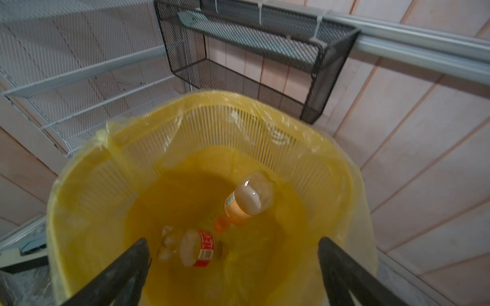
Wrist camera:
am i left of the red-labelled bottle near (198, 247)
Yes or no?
no
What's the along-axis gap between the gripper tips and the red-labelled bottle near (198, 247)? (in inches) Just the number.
5.4
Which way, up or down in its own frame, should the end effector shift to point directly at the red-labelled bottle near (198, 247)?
down
